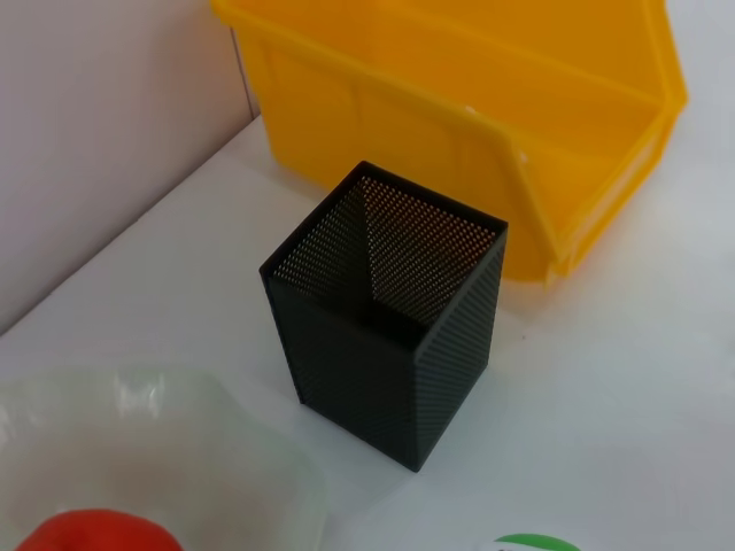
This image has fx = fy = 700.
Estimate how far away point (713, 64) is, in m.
0.487
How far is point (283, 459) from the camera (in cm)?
33.5
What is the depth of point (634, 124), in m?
0.396
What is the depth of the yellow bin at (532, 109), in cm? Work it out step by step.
Actual size ≈ 23.0 cm
Opposite edges: (270, 140), (666, 140)
Apparent size = 666 - 270 = 396 px
Depth = focal length · actual size / apparent size = 700 · 23.0 / 396 = 40.7 cm
